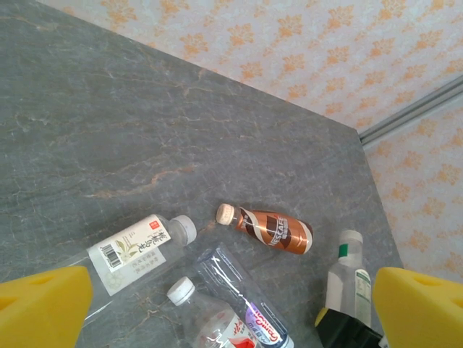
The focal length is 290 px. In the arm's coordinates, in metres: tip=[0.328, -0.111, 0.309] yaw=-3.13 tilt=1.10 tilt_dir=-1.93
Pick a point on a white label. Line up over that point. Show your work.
White label: pixel (335, 286)
Spot straight below the gripper: (75, 320)
Offset right in the picture ≈ 0.370 m
Offset up in the picture ≈ 0.059 m
Picture right, in the arm's axes = (cos(yaw), sin(yaw)) = (cos(-3.13), sin(-3.13)) = (-1.000, -0.012)
Picture up, in the arm's axes = (-sin(yaw), cos(yaw)) = (0.012, -1.000)
Move = offset right × picture right + offset up × picture up = 0.370 × (-1.000, -0.012) + 0.059 × (0.012, -1.000) = (-0.369, -0.063) m
Target = tip + move = (0.328, -0.111) + (-0.369, -0.063) = (-0.041, -0.174) m
Length of the move = √((-0.369)² + (-0.063)²) = 0.374 m
Already lined up (within 0.02 m)? 0.374 ≥ 0.02, so no
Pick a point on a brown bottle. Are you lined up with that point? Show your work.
Brown bottle: pixel (280, 231)
Spot straight below the gripper: (75, 320)
Offset right in the picture ≈ 0.259 m
Offset up in the picture ≈ 0.132 m
Picture right, in the arm's axes = (cos(yaw), sin(yaw)) = (cos(-3.13), sin(-3.13)) = (-1.000, -0.012)
Picture up, in the arm's axes = (-sin(yaw), cos(yaw)) = (0.012, -1.000)
Move = offset right × picture right + offset up × picture up = 0.259 × (-1.000, -0.012) + 0.132 × (0.012, -1.000) = (-0.257, -0.135) m
Target = tip + move = (0.328, -0.111) + (-0.257, -0.135) = (0.071, -0.246) m
Length of the move = √((-0.257)² + (-0.135)²) = 0.290 m
Lined up (within 0.02 m)? 0.290 ≥ 0.02, so no
